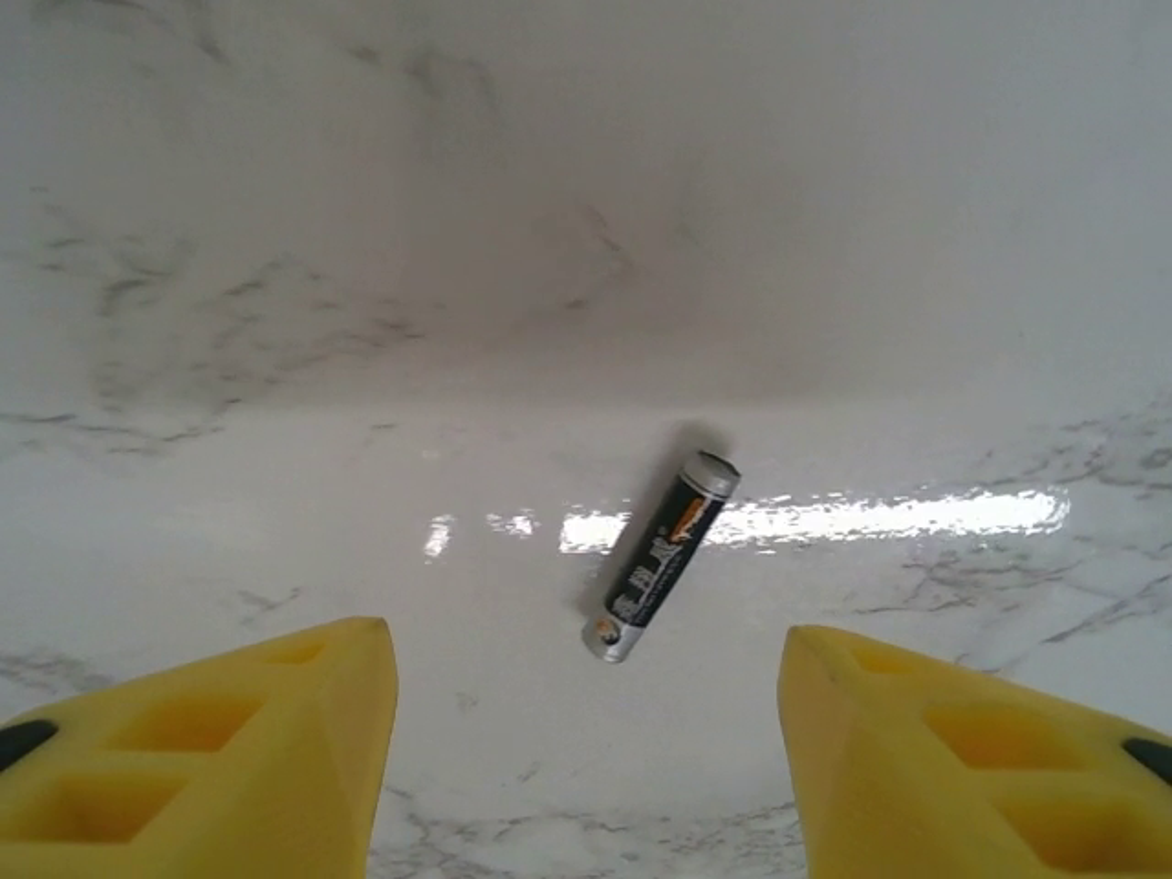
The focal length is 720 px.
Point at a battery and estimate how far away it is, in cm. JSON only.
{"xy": [705, 480], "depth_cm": 12.0}
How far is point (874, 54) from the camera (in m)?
0.101
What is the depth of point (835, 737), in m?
0.076
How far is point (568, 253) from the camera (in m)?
0.112
